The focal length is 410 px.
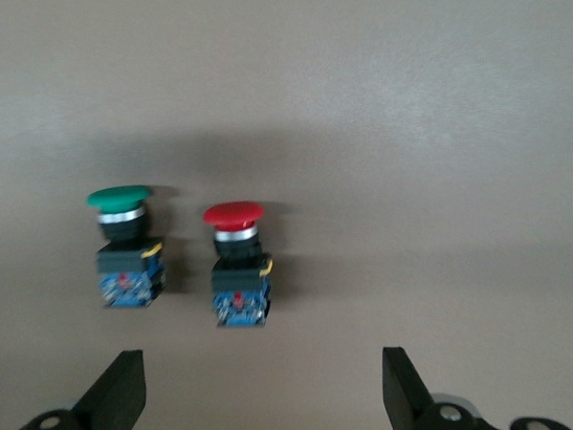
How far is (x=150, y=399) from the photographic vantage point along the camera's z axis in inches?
12.88

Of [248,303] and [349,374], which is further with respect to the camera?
[349,374]

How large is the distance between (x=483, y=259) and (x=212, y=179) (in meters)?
0.195

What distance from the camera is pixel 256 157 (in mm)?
276

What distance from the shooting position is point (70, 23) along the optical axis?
0.267 meters

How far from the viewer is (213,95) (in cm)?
26.9

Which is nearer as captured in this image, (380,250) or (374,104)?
(374,104)

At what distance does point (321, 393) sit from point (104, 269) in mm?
183

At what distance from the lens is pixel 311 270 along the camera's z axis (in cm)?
29.0

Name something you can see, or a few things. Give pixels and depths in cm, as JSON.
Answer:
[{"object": "red button", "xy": [238, 260], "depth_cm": 26.6}]

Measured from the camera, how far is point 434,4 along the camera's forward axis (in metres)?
0.243

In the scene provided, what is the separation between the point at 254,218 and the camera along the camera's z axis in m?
0.256

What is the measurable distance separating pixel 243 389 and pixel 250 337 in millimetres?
46

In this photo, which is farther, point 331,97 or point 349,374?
point 349,374

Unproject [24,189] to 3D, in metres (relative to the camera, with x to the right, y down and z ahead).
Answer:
(-0.193, -0.019, 0.297)

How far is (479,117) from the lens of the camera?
0.255m

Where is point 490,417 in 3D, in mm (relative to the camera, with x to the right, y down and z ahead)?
(153, 152, 301)
